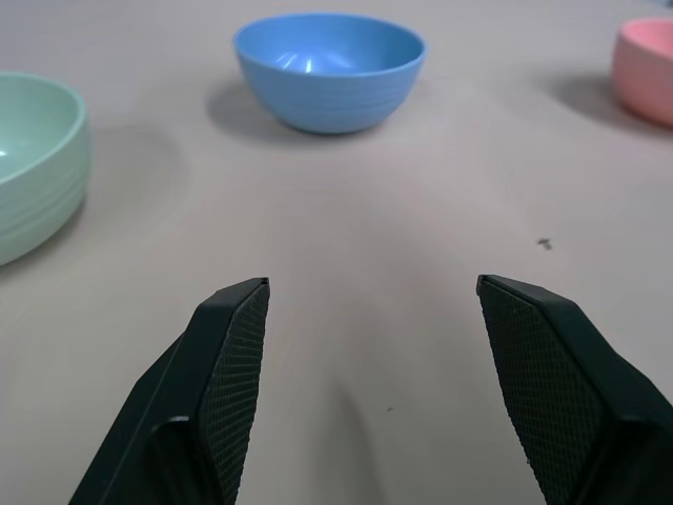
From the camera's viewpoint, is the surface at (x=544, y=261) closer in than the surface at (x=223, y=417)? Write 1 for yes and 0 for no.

0

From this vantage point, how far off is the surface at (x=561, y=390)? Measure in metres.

Approximately 0.067 m

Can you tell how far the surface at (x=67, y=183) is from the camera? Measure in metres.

Approximately 0.192 m

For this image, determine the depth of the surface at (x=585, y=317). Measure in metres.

Approximately 0.072 m

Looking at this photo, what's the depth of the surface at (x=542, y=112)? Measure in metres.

Approximately 0.351 m

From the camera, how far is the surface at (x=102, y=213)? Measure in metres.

Approximately 0.232 m

